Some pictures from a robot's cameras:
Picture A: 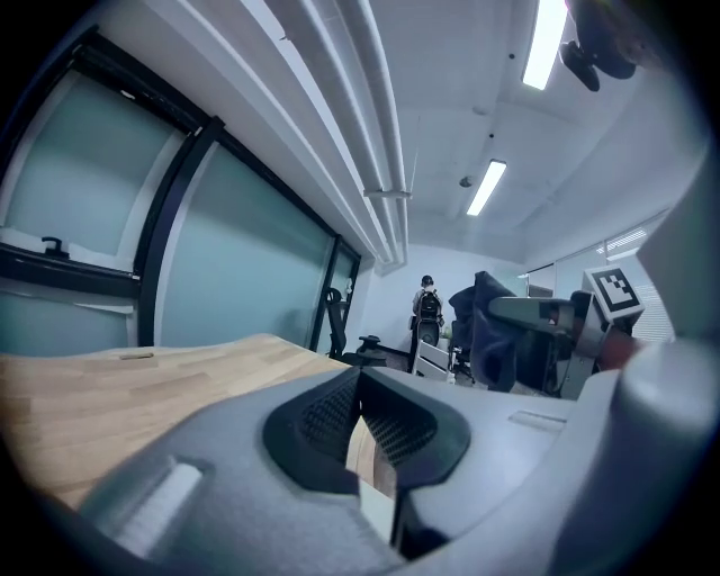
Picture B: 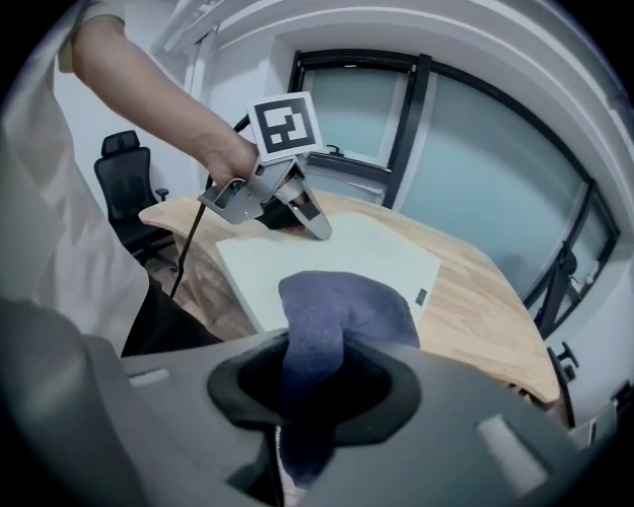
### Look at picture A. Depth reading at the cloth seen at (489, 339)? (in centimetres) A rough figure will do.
17 cm, roughly.

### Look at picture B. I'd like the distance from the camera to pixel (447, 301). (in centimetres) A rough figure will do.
The depth is 25 cm.

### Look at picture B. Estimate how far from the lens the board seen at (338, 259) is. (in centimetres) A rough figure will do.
Close to 21 cm.

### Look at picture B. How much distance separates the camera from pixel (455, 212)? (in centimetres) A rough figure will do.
That's 87 cm.

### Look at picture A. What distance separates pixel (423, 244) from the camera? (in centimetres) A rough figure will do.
377 cm, roughly.

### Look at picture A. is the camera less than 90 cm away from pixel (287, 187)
Nope.

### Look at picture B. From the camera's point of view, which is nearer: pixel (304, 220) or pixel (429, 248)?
Pixel (304, 220) is in front.

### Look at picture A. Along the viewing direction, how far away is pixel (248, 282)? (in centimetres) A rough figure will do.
I'd estimate 112 cm.

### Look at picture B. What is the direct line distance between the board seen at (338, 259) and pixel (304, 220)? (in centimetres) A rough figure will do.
roughly 7 cm

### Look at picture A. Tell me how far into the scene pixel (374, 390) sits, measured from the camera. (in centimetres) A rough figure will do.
Close to 9 cm.

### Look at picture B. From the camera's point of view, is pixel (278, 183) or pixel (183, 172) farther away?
Pixel (183, 172) is the more distant one.

